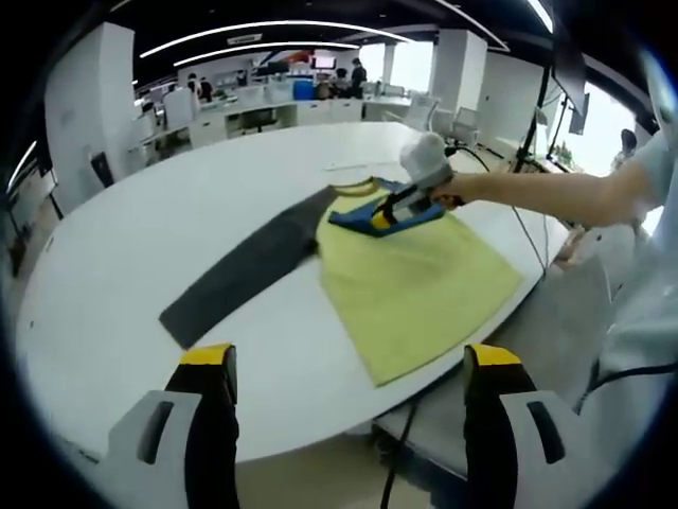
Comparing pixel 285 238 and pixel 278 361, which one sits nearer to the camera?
pixel 278 361

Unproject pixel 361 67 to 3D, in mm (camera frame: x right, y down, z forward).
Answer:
(269, -4042, 3685)

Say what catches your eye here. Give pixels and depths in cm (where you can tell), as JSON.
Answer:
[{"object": "dark grey template", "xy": [238, 278], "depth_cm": 32.6}, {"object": "yellow garment", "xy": [418, 286], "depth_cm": 34.0}, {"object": "stand", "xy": [531, 129]}, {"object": "white table", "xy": [159, 212], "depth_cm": 45.0}, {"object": "cable", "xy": [523, 228]}]

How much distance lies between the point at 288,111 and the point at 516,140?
4452 millimetres

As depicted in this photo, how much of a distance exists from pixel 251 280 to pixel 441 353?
298 mm

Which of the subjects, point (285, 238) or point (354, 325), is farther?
point (285, 238)

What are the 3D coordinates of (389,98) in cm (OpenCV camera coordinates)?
(66.8, -257.5, 308.1)

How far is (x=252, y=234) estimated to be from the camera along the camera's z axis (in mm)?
403

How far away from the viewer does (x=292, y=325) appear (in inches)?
11.09

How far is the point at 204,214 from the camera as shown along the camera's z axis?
0.447m

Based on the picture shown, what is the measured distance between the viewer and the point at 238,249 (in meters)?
0.372

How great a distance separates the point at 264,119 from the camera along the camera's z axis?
8.851ft

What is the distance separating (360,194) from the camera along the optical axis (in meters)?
0.528

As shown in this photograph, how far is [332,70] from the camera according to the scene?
4.091 m

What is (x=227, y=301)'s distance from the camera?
0.293 meters

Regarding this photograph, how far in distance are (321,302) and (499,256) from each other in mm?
382

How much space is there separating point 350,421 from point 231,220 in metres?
0.435

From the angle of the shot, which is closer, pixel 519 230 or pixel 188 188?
pixel 519 230
